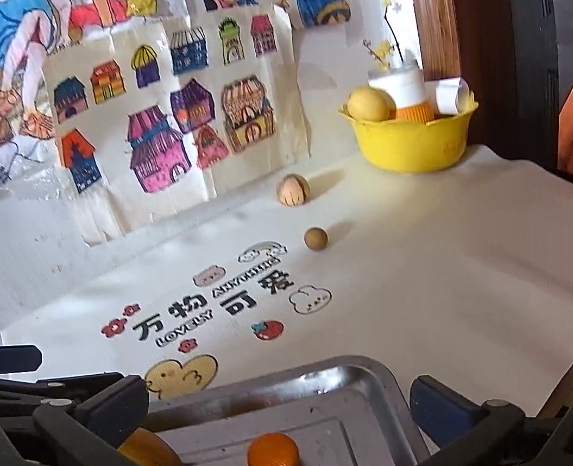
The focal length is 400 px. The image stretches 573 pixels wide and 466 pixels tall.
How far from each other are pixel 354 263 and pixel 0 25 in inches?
19.83

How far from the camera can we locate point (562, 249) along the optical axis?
1.233 feet

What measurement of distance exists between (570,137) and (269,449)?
2.597 feet

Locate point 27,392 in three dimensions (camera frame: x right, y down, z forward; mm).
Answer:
(-108, 63, 134)

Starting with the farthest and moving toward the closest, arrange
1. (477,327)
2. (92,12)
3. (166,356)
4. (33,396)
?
(92,12), (166,356), (477,327), (33,396)

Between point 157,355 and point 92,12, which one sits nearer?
point 157,355

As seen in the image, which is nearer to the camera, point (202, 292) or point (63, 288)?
point (202, 292)

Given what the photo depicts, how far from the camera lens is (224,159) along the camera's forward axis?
56.6 centimetres

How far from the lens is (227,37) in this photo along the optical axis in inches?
20.25

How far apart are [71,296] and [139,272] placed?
0.341 ft

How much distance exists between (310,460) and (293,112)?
504 mm

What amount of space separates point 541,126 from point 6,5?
920 millimetres

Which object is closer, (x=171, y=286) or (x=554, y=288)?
(x=554, y=288)

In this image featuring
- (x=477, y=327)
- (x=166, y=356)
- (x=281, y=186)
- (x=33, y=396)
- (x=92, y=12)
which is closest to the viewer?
(x=33, y=396)

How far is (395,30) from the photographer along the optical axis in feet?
2.031

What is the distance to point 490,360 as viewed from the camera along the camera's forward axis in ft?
0.927

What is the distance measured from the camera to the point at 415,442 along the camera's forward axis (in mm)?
218

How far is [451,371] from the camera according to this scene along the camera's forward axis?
0.933 feet

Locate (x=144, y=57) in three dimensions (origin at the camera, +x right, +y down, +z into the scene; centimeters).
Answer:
(-17.5, -22.6, 46.0)

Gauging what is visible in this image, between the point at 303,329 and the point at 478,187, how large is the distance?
1.098ft

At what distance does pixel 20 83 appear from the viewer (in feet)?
1.272

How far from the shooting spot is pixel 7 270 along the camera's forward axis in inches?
17.55

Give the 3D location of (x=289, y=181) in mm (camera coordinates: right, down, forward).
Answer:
(4, -71, 563)
